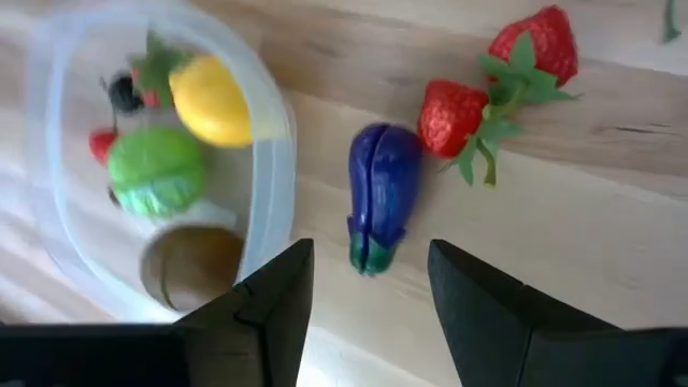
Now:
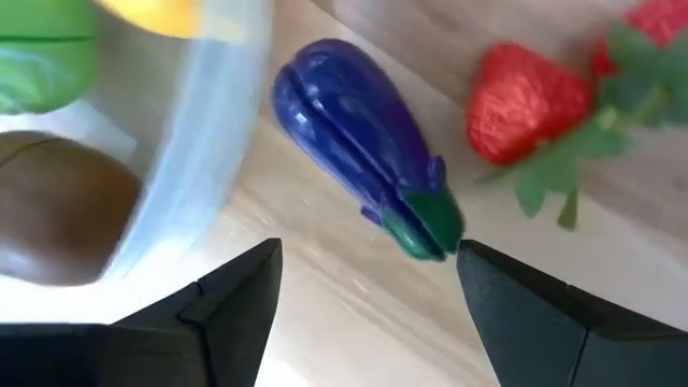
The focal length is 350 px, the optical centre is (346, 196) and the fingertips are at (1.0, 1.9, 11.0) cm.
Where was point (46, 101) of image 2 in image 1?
[184, 202]
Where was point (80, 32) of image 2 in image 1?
[197, 158]
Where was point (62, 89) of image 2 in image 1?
[192, 193]
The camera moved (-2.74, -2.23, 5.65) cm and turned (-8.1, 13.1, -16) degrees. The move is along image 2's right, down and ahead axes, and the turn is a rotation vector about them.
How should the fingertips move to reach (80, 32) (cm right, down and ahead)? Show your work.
Match in image 1: (197, 158)
Lens distortion: small
With the camera's turn undone = (197, 158) rotated by (8.1, -13.1, 16) degrees = (111, 39)
Disparity in x = 111 - 80 = 31 px
Pixels from centre = 111 - 346 = -235 px
Depth = (focal length * move right - pixels from centre * move ahead) / disparity = (350 * (-2.74) - (-235) * 5.65) / 31 = (-959 - (-1327.75)) / 31 = 368.75 / 31 = 11.9 cm
Right of the camera: about -9.2 cm
Down from the camera: about -5.7 cm
Offset = (right, down, depth) - fingertips = (-9.2, -5.7, 11.9) - (1.0, 1.9, 11.0) = (-10.2, -7.6, 0.9) cm
Would the fingertips close on that exact spot? no
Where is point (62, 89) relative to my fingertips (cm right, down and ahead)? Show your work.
Match in image 1: (192, 193)
Lens distortion: small, but the shift is too small to rely on once the turn is undone
Depth: about 11.3 cm
Right of the camera = (x - centre x) * depth / focal length = (62 - 346) * 11.3 / 350 = -9.2 cm
Down from the camera = (y - centre y) * depth / focal length = (89 - 196) * 11.3 / 350 = -3.5 cm
Offset = (right, down, depth) - fingertips = (-9.2, -3.5, 11.3) - (1.0, 1.9, 11.0) = (-10.2, -5.4, 0.3) cm
Would the fingertips close on that exact spot? no
